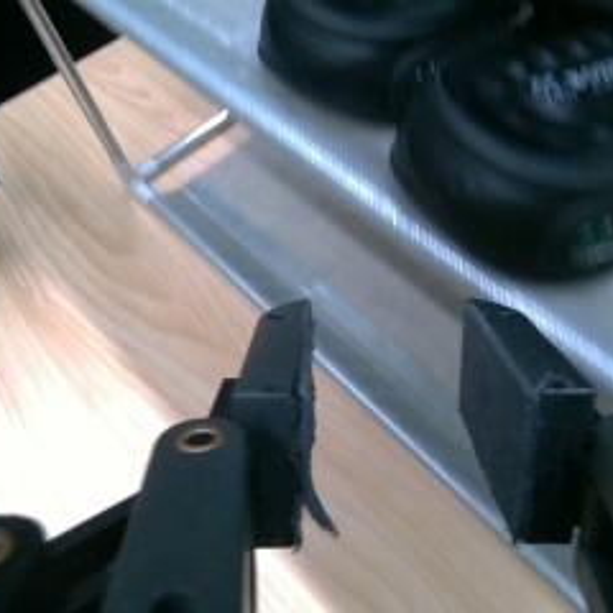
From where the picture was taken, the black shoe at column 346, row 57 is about 16 cm away.
